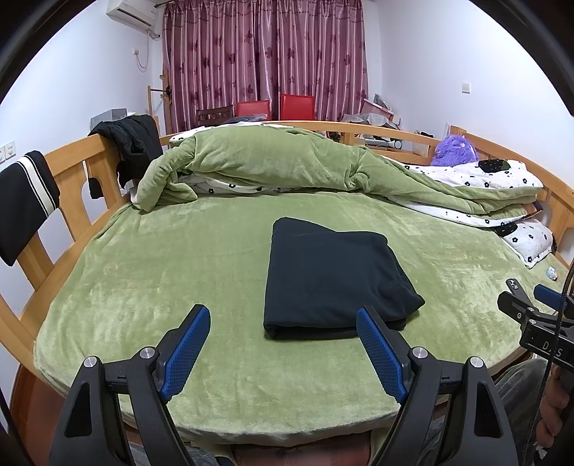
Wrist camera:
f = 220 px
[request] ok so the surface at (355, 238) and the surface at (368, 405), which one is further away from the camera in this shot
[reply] The surface at (355, 238) is farther.
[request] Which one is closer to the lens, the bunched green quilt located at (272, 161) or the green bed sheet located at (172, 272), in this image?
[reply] The green bed sheet sits closer.
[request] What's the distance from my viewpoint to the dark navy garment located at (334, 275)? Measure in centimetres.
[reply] Its depth is about 38.3 cm.
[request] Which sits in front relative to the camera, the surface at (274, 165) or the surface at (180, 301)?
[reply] The surface at (180, 301) is closest.
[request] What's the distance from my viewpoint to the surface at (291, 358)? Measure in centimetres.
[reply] About 31.6 cm.
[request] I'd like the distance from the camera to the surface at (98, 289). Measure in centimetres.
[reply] Close to 41.6 cm.
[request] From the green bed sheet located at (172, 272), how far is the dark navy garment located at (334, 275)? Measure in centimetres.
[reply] Around 37.0 cm.
